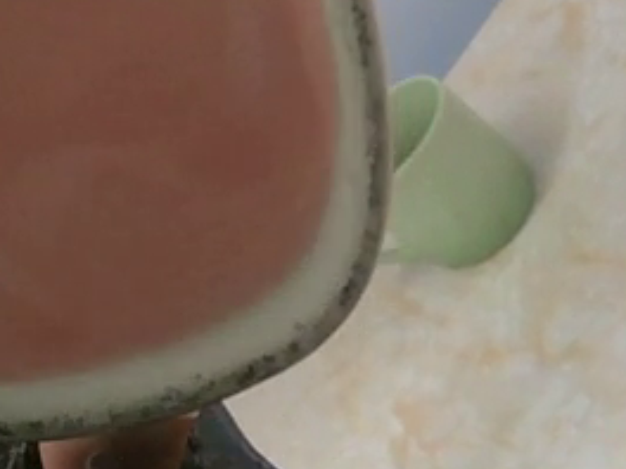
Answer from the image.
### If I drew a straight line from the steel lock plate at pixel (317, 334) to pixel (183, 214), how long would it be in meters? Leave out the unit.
Not in frame

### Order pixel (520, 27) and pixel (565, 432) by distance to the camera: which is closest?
pixel (565, 432)

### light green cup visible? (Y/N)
Y

